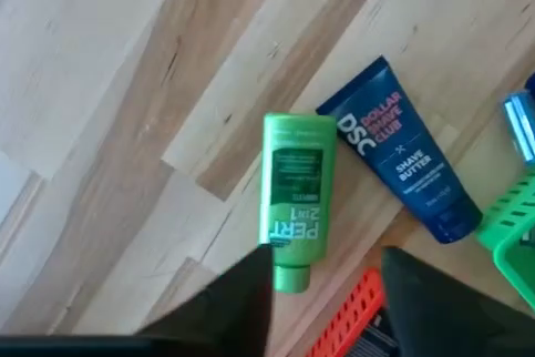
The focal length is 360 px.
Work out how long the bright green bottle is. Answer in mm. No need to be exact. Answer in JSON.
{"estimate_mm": 95}
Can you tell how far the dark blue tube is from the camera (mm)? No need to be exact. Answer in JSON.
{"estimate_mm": 188}
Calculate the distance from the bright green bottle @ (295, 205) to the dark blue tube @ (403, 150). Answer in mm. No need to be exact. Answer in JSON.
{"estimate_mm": 64}
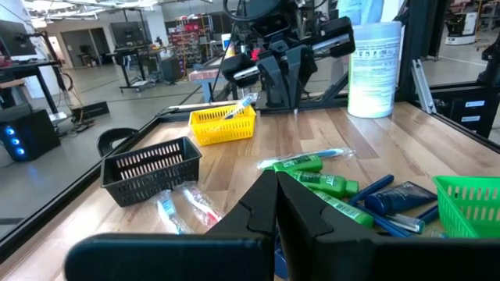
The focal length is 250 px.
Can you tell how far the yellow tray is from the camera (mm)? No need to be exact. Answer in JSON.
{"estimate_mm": 571}
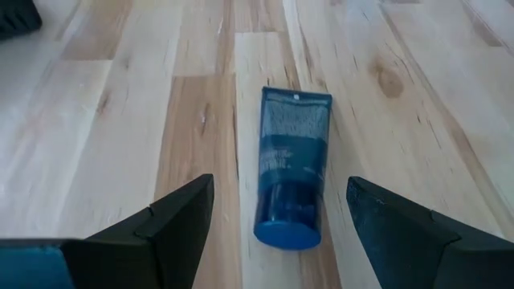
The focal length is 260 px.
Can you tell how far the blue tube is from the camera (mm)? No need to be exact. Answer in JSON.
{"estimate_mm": 114}
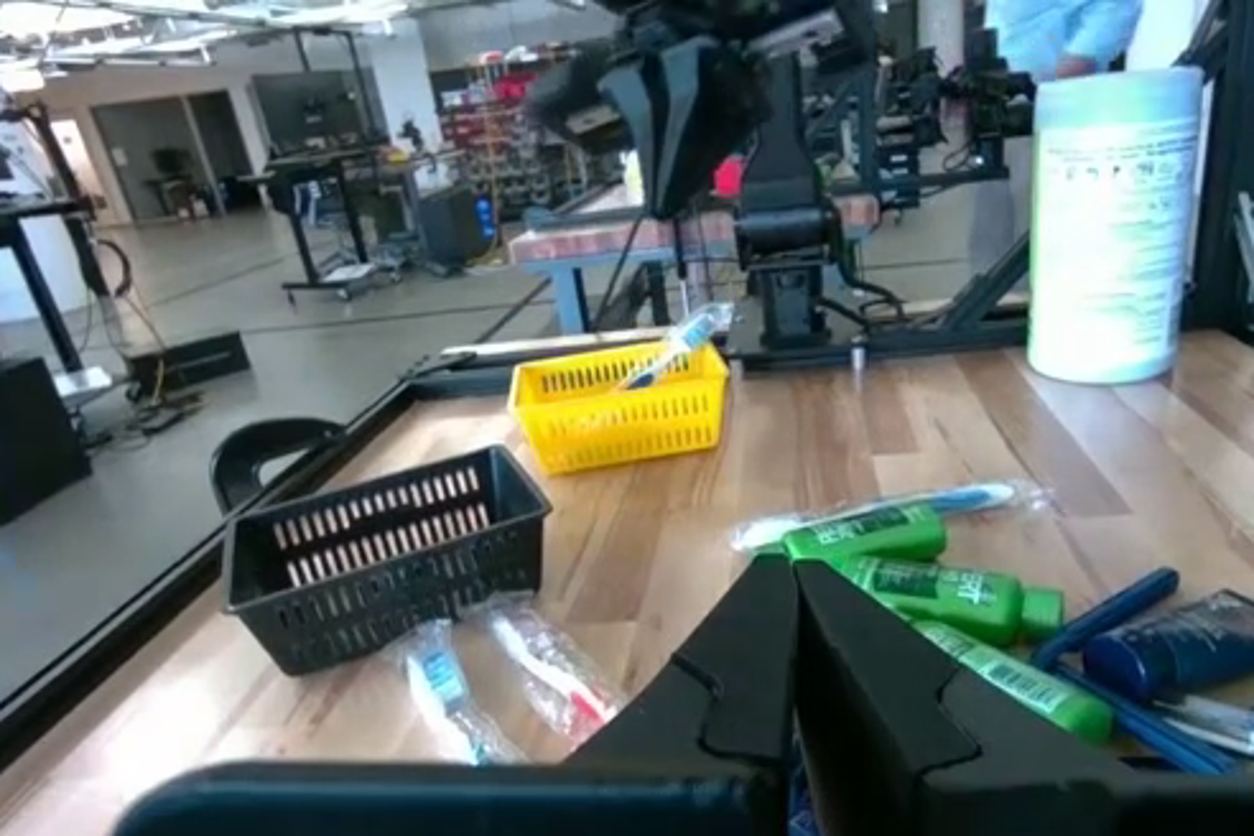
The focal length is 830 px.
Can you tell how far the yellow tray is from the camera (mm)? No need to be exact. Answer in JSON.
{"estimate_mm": 569}
